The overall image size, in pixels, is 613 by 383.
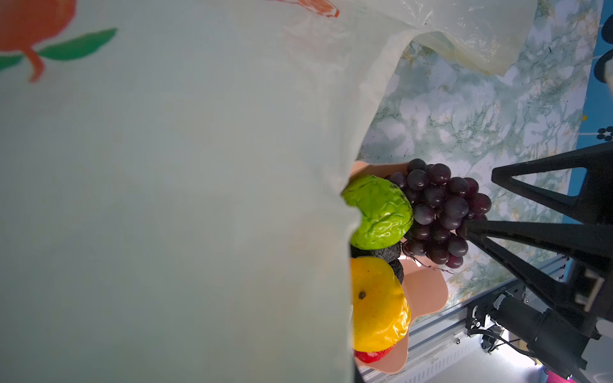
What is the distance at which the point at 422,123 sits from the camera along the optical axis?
1.021 ft

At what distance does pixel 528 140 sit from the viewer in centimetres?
43.3

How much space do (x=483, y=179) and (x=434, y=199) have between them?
276 mm

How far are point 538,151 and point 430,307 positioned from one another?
421 mm

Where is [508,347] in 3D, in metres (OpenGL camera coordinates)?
(0.462, -0.394, -0.530)

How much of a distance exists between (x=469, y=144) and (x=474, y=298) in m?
0.304

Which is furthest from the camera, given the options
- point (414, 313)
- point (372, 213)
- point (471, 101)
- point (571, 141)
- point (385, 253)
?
point (571, 141)

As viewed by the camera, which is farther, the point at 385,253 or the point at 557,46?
the point at 557,46

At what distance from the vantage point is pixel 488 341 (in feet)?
1.556

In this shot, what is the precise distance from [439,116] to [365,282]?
10.23 inches

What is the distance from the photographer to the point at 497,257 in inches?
6.79

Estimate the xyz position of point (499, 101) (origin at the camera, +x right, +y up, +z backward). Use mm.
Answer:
(312, 125, -376)

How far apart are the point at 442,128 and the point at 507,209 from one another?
0.856 ft

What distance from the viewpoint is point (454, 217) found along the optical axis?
0.623 ft

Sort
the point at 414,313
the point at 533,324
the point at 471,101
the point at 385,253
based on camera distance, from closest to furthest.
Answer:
1. the point at 385,253
2. the point at 414,313
3. the point at 471,101
4. the point at 533,324

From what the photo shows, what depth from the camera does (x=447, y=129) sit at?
0.334 m

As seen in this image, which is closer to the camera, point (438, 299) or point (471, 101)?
point (438, 299)

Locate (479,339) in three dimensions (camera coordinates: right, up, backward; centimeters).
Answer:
(34.8, -33.2, -47.0)

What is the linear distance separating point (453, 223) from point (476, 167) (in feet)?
0.807

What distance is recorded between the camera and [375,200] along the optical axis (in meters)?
0.188

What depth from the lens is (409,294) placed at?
0.945 feet

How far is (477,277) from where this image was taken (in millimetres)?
434

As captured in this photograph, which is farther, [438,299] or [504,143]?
[504,143]
